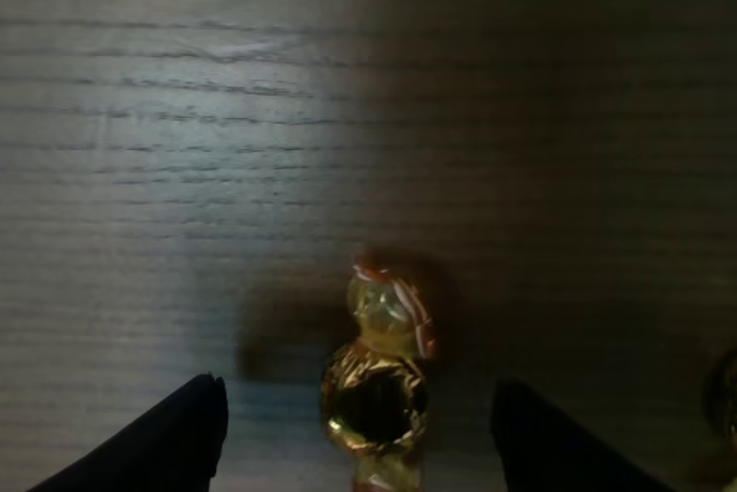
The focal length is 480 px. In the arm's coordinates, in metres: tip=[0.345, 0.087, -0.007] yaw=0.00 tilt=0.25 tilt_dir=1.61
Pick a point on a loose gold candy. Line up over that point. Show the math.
Loose gold candy: at (375, 386)
Where the gripper would land: (366, 379)
Offset right in the picture ≈ 0.002 m
Offset up in the picture ≈ 0.001 m
Picture right, in the arm's axes = (cos(yaw), sin(yaw)) = (cos(0.00), sin(0.00)) = (1.000, 0.000)
Picture up, in the arm's axes = (-sin(yaw), cos(yaw)) = (0.000, 1.000)
Move = offset right × picture right + offset up × picture up = 0.002 × (1.000, 0.000) + 0.001 × (0.000, 1.000) = (0.002, 0.001) m
Target = tip + move = (0.345, 0.087) + (0.002, 0.001) = (0.347, 0.088) m
Distance to move = √(0.002² + 0.001²) = 0.002 m
Already lined up (within 0.02 m)? 0.002 < 0.02, so yes
